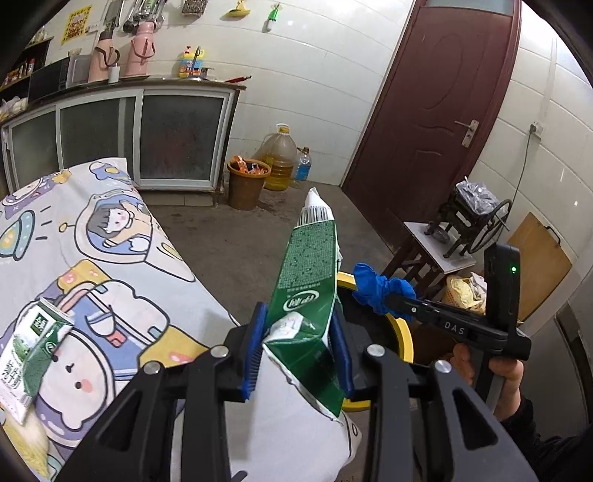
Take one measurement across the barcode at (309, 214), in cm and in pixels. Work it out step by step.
True span ≈ 2.3 cm
Edges: (299, 217), (327, 211)
Apparent span = √((327 - 299)² + (217 - 211)²) = 29 px
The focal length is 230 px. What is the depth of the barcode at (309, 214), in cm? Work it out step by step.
Distance from the camera = focal length × true span / apparent span = 230 × 2.3 / 29 = 18.2 cm
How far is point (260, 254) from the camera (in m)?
1.142
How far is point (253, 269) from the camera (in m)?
1.055
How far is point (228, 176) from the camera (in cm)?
135.1
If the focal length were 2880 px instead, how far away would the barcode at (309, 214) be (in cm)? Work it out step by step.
Distance from the camera = focal length × true span / apparent span = 2880 × 2.3 / 29 = 228.4 cm
